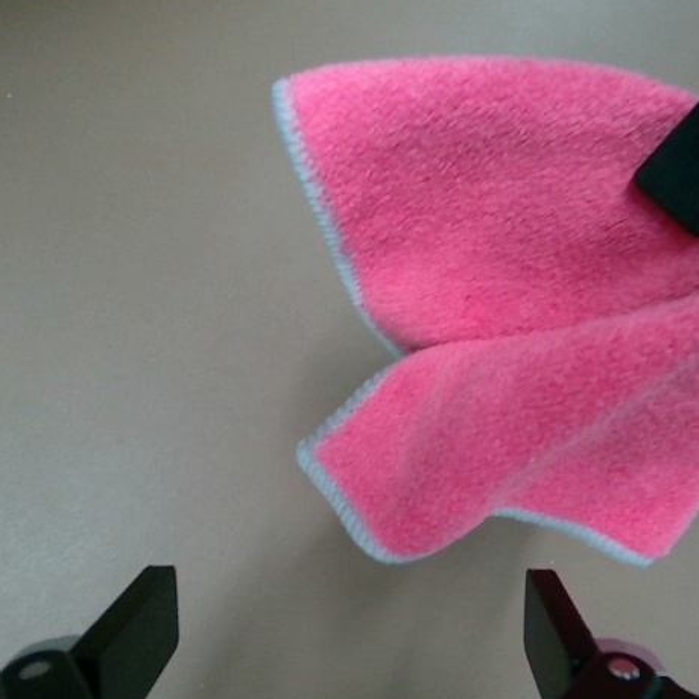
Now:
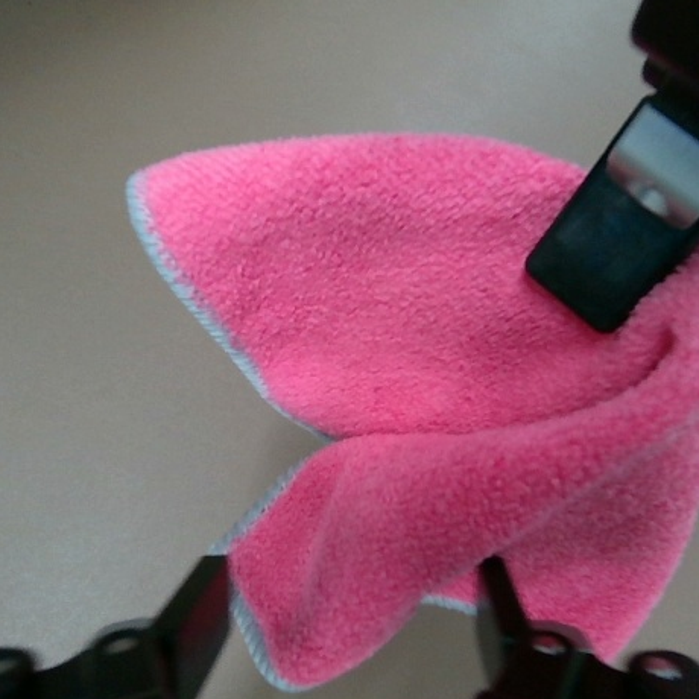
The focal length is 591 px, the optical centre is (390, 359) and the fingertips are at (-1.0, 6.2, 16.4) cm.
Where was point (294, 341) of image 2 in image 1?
[396, 249]
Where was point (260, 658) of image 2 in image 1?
[358, 532]
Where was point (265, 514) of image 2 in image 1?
[354, 413]
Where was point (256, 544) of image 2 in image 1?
[347, 439]
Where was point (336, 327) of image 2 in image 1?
[440, 237]
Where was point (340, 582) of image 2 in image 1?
[451, 454]
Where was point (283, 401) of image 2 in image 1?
[376, 308]
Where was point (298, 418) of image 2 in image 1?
[383, 327]
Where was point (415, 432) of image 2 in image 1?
[501, 336]
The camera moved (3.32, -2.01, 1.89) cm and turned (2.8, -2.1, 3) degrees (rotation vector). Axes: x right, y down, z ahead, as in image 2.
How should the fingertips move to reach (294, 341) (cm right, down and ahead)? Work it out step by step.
Match in image 1: (396, 249)
Lens distortion: small
Without the rotation = (396, 249) rotated by (-2.8, 2.1, -3) degrees = (413, 278)
Shift in x = 413 - 294 = 119 px
Pixels from centre = 413 - 390 = 23 px
Depth = (focal length * move right - pixels from centre * move ahead) / shift = (591 * 3.32 - 23 * 1.89) / 119 = (1962.12 - 43.47) / 119 = 1918.65 / 119 = 16.1 cm
Right of the camera = (x - centre x) * depth / focal length = (294 - 390) * 16.1 / 591 = -2.6 cm
Down from the camera = (y - centre y) * depth / focal length = (341 - 359) * 16.1 / 591 = -0.5 cm
From the fingertips = (right, down, depth) - fingertips = (-2.6, -0.5, 16.1) - (-1.0, 6.2, 16.4) = (-1.6, -6.7, -0.3) cm
Between the fingers? no
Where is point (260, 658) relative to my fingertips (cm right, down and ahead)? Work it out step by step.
Match in image 1: (358, 532)
Lens distortion: small
Without the rotation = (358, 532) rotated by (-2.8, 2.1, -3) degrees = (389, 565)
Shift in x = 389 - 260 = 129 px
Pixels from centre = 389 - 390 = -1 px
Depth = (focal length * move right - pixels from centre * move ahead) / shift = (591 * 3.32 - (-1) * 1.89) / 129 = (1962.12 - (-1.89)) / 129 = 1964.01 / 129 = 15.2 cm
Right of the camera = (x - centre x) * depth / focal length = (260 - 390) * 15.2 / 591 = -3.3 cm
Down from the camera = (y - centre y) * depth / focal length = (658 - 359) * 15.2 / 591 = 7.7 cm
From the fingertips = (right, down, depth) - fingertips = (-3.3, 7.7, 15.2) - (-1.0, 6.2, 16.4) = (-2.3, 1.5, -1.2) cm
Between the fingers? maybe
